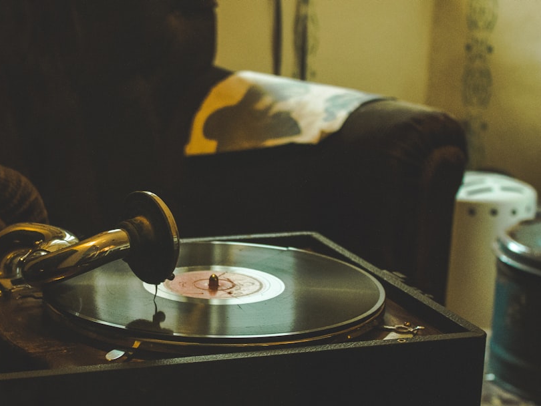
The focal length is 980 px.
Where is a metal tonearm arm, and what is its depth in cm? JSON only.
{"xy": [81, 256], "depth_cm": 75.8}
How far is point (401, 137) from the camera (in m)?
1.139
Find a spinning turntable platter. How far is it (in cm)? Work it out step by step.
Location: (223, 300)
Opposite edges: (47, 303), (385, 294)
Apparent size = √((385 − 47)² + (303 − 294)²) = 338 px
True size ≈ 27.4 cm
Distance from the camera = focal length × true size / apparent size = 980 × 27.4 / 338 = 79.4 cm
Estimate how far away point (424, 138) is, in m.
1.141
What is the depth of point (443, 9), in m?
0.965
